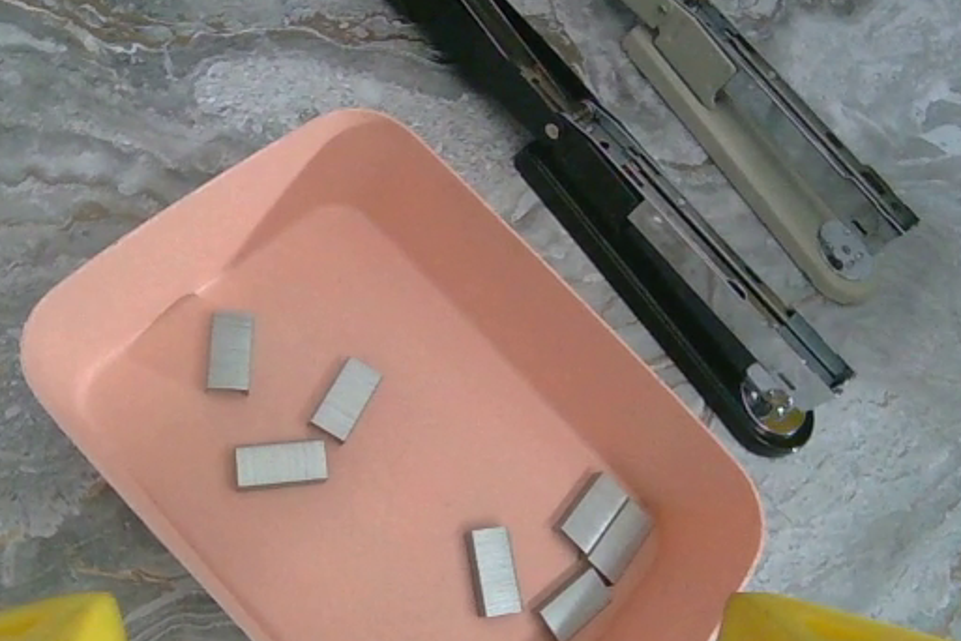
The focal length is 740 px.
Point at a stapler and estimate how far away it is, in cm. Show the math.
Location: (752, 357)
Endpoints: (541, 198), (620, 123)
Span in pixels = √((620 − 541)² + (198 − 123)²) = 109 px
Real span ≈ 3.9 cm
Distance = focal length × real span / span in pixels = 740 × 3.9 / 109 = 26.5 cm
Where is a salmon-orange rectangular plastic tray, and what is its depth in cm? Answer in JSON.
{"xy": [360, 253], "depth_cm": 25.3}
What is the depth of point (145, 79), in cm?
25.7
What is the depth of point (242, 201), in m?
0.218
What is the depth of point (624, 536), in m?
0.239
